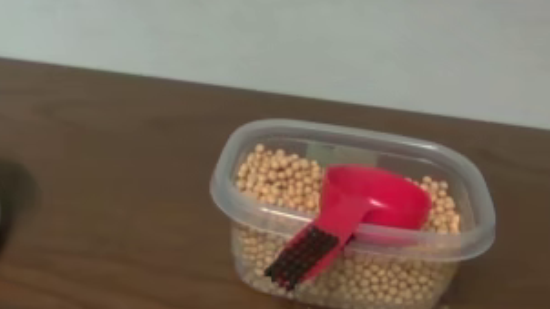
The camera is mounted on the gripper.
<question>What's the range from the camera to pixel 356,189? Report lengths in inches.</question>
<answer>Approximately 13.9 in</answer>
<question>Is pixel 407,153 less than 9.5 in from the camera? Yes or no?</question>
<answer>No</answer>
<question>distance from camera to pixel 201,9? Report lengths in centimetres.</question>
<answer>Approximately 59.2 cm</answer>
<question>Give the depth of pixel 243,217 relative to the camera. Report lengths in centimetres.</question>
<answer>Approximately 31.0 cm</answer>
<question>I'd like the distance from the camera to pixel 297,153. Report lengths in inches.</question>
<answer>Approximately 15.7 in</answer>
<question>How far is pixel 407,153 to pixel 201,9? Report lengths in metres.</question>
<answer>Approximately 0.292 m</answer>
